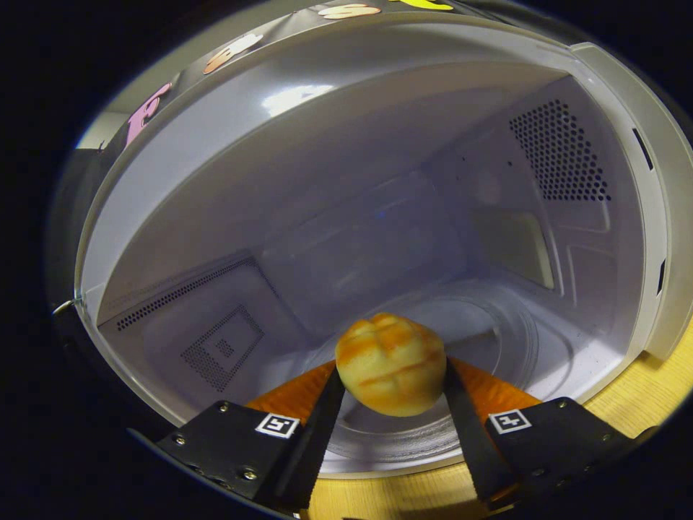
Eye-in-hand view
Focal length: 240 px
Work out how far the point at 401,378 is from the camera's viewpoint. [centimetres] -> About 9.3 cm.
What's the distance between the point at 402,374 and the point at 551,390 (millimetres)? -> About 110 mm.
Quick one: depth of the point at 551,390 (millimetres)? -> About 85 mm.
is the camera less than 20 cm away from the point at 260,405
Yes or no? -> Yes.
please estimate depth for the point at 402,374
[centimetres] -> About 9.3 cm.
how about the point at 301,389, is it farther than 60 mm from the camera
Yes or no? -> Yes.
